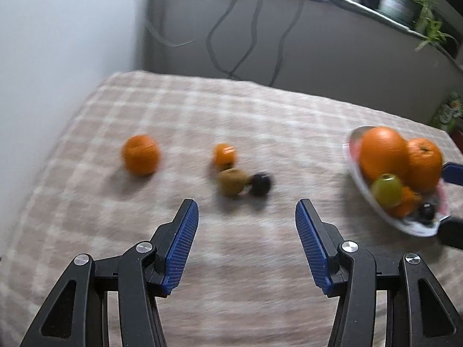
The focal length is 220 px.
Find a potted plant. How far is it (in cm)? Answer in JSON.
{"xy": [403, 0], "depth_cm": 49.5}
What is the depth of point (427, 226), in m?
0.181
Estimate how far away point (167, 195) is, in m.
0.193
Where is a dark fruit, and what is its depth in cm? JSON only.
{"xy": [260, 181], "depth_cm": 20.9}
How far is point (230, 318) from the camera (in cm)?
12.5
